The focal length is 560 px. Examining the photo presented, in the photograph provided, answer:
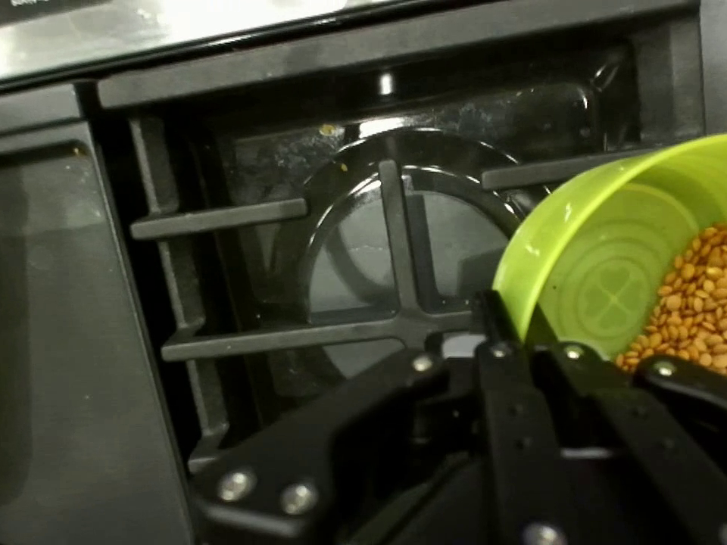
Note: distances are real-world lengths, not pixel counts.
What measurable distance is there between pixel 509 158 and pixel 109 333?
21.9cm

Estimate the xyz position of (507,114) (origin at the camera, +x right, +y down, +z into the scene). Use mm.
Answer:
(75, -83, 285)

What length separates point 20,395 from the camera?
300mm

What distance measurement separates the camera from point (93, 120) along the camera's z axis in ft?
0.86

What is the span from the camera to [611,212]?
0.633ft

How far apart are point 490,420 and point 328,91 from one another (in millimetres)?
238

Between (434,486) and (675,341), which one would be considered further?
(675,341)

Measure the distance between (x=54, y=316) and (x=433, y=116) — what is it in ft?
0.71

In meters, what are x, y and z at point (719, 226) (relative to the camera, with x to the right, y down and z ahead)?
(0.131, -0.017, 0.195)

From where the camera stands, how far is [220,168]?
321mm

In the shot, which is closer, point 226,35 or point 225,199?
point 226,35

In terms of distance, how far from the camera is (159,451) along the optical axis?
28.8 centimetres

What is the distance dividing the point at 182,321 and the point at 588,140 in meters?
0.23

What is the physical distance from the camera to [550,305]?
20.0 centimetres

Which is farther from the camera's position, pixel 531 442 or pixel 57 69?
pixel 57 69

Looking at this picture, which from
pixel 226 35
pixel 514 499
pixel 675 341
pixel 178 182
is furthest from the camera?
pixel 178 182

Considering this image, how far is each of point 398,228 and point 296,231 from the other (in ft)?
0.32

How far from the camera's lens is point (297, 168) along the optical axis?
1.031 feet

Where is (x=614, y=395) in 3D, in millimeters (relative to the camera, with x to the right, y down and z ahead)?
(47, 23, 100)

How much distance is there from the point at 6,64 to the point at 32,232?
8.2 centimetres

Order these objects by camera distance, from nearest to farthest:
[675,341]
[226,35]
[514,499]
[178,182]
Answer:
[514,499], [675,341], [226,35], [178,182]

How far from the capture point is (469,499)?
84 millimetres

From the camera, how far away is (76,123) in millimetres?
259
